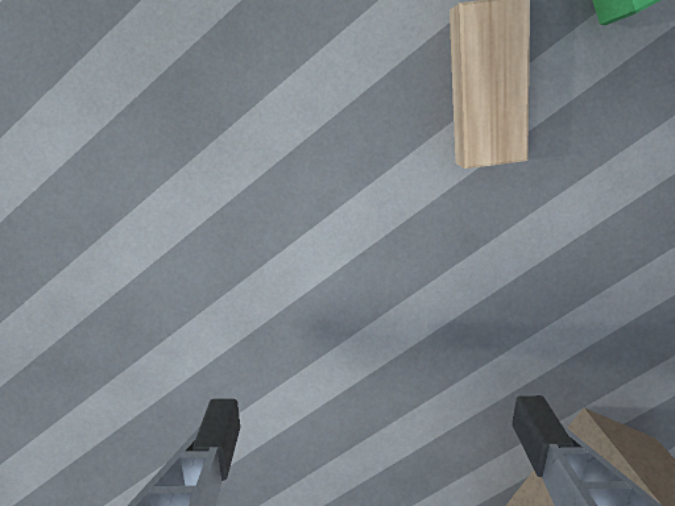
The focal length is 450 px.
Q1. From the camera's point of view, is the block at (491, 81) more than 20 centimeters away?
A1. Nope

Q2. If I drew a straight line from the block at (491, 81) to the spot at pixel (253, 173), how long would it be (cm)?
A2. 7

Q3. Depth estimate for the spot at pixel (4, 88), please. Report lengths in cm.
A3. 13

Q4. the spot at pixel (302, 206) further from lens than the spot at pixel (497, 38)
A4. Yep

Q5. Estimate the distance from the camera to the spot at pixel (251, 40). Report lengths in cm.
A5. 13

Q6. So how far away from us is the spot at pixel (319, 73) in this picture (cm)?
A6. 13

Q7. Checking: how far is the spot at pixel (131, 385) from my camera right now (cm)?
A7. 16

